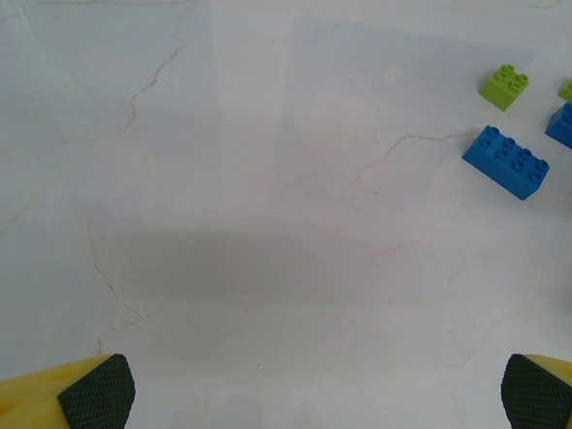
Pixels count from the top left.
Suppose the wrist-camera picture is spun 180 degrees. Of the blue brick at column 511, row 165 or the lime green brick at column 505, row 86, which ends up closer to the image's top?
Options: the lime green brick | the blue brick
-> the blue brick
Would someone who claims the lime green brick at column 505, row 86 lies left of the image centre be mistaken?
Options: no | yes
-> yes
